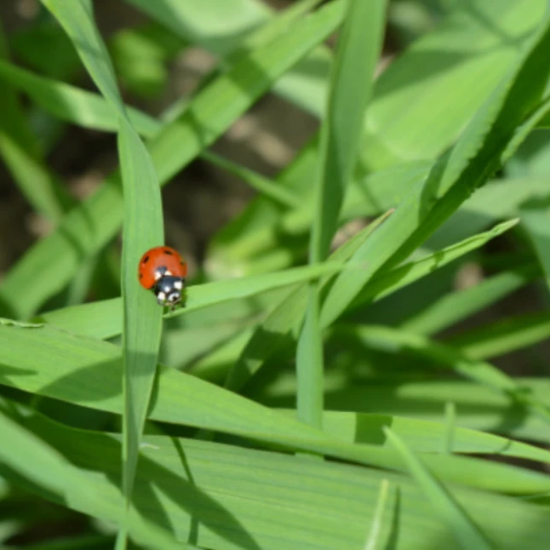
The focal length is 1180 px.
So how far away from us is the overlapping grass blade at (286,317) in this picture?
13.3 centimeters from the camera.

